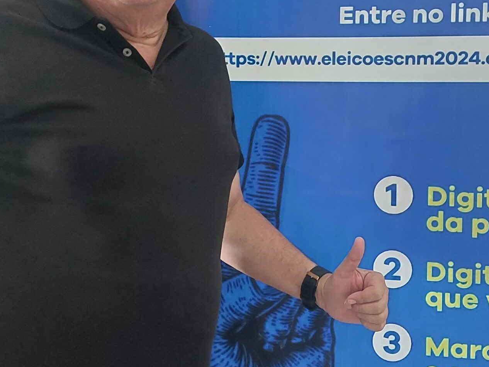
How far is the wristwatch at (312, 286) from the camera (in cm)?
121.0
